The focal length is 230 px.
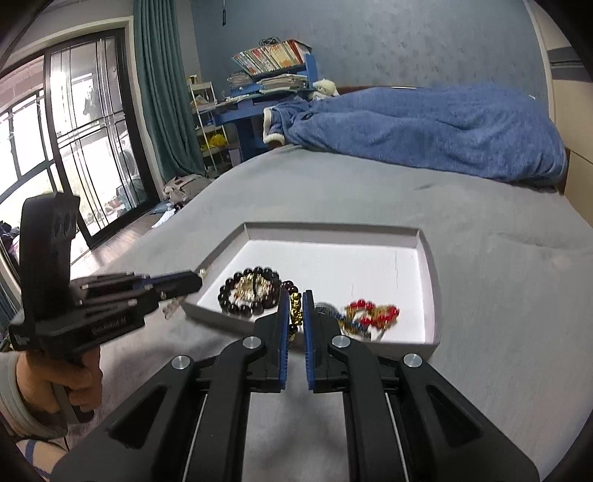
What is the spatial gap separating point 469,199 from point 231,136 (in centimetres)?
215.6

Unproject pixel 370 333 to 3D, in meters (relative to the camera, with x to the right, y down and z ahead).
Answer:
(0.076, 0.090, 0.206)

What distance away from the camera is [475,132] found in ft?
1.960

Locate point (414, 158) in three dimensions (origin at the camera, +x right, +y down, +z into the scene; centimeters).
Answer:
(46.1, -32.4, 74.2)

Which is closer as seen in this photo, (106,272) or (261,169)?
(106,272)

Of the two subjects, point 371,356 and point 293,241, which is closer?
point 371,356

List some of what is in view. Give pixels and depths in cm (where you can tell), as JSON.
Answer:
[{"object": "crumpled blue blanket", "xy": [426, 129], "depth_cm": 69.0}, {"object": "glass door", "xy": [73, 129]}, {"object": "shallow grey box", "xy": [429, 260], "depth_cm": 24.5}]

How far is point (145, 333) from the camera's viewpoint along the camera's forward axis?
246 millimetres

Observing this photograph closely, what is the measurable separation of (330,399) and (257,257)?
24.4 centimetres

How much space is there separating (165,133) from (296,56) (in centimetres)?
123.5

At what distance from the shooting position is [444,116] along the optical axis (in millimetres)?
691

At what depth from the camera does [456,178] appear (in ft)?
1.873

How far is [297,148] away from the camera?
3.151 feet

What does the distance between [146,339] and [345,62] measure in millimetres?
1881

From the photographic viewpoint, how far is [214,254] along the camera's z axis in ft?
1.077

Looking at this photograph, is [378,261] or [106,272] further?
[106,272]

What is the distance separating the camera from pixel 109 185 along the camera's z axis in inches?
62.23

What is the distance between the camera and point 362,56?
1181 mm
